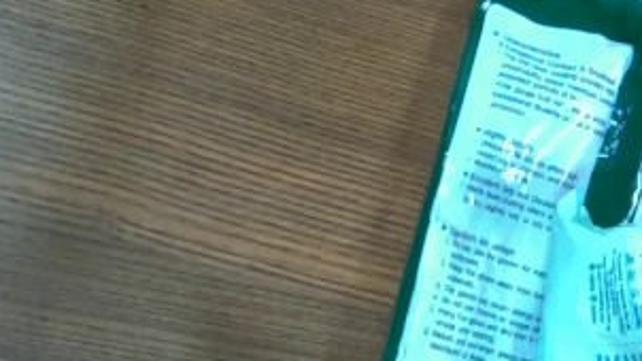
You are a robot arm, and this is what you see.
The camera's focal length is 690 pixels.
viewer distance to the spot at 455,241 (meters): 0.220
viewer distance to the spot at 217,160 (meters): 0.228
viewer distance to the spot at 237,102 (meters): 0.229
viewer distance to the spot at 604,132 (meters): 0.229
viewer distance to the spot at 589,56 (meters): 0.230
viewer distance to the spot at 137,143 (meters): 0.224
